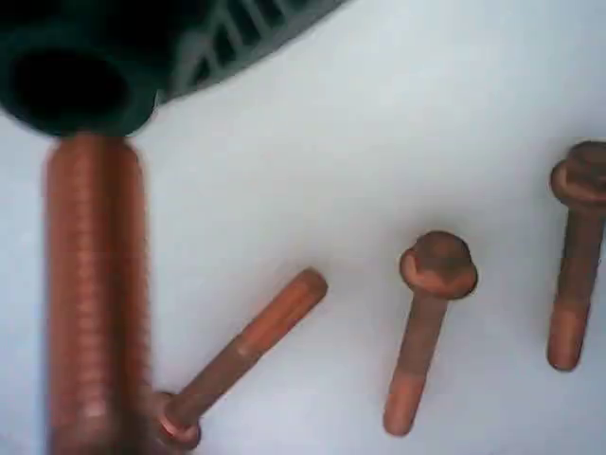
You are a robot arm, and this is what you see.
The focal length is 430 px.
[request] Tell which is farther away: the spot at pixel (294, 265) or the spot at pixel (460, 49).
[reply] the spot at pixel (294, 265)
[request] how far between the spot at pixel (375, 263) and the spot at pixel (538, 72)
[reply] around 7 cm
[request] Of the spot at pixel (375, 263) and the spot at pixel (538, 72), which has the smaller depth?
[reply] the spot at pixel (538, 72)
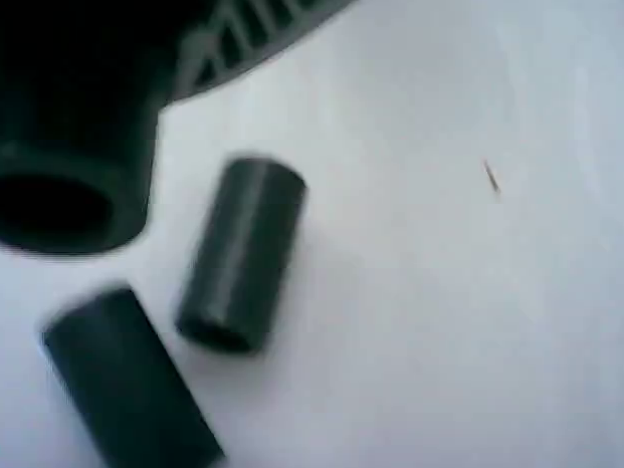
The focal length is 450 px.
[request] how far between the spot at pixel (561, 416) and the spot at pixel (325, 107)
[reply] around 10 cm
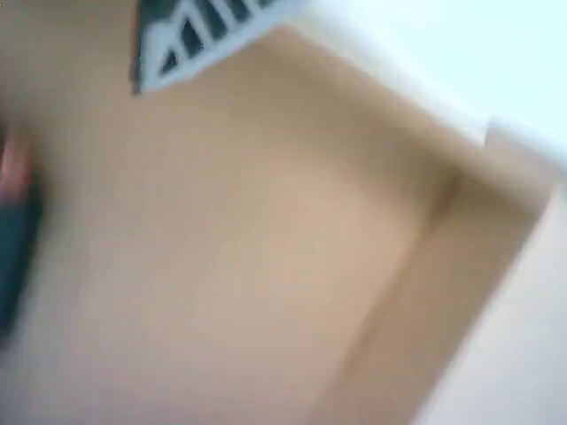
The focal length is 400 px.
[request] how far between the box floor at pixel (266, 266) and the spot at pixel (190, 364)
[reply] around 5 cm
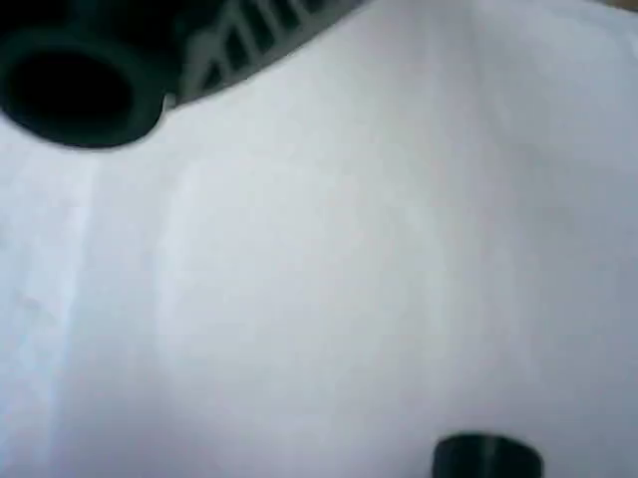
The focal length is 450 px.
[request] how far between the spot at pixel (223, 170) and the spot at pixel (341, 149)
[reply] around 3 cm
